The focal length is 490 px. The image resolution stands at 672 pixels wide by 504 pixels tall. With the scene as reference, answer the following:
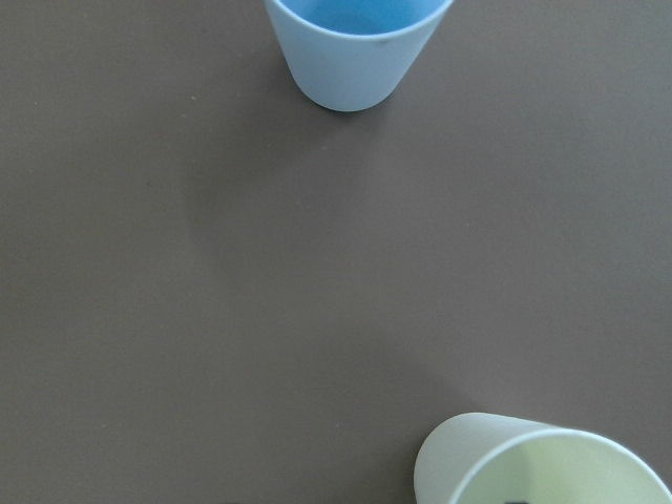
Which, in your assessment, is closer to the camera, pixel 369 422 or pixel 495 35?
pixel 369 422

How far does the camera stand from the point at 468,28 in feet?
0.82

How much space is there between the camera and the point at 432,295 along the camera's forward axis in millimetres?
230

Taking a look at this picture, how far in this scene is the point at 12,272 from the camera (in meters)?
0.22

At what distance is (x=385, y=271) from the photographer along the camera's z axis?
23.0 cm

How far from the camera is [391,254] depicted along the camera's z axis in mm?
232

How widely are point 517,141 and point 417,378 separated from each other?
12.6cm

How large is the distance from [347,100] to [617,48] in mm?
148

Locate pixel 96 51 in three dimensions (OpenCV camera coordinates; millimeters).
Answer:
(-118, -100, 240)

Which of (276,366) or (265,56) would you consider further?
(265,56)

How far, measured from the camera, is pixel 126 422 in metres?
0.22

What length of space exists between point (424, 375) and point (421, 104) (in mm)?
131

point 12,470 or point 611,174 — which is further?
point 611,174

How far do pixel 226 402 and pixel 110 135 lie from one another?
13.8 cm

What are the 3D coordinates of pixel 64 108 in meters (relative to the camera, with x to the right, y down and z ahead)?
(-0.131, -0.071, 0.235)

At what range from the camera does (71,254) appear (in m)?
0.23

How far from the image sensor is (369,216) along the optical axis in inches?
9.20

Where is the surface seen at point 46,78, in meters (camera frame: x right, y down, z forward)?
(-0.141, -0.086, 0.237)

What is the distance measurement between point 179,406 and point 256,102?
0.485 feet

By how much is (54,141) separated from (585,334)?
0.880ft

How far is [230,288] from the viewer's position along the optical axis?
22.7 cm
